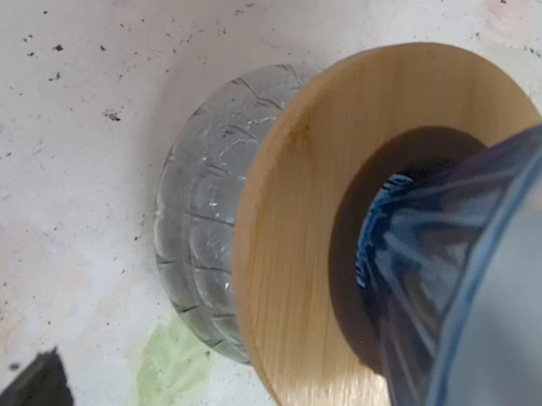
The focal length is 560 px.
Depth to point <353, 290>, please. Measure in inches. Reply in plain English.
Along the camera's viewing axis, point <353, 290> is 5.5 inches out.

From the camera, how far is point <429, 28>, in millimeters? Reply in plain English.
Point <429, 28> lies at roughly 263 millimeters from the camera.

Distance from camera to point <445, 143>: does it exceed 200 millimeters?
no

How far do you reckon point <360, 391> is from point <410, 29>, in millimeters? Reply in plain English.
Point <360, 391> and point <410, 29> sit about 171 millimeters from each other.

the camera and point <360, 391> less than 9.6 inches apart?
yes

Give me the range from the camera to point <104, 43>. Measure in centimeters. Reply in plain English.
From where the picture was taken, point <104, 43> is about 21.0 centimeters away.

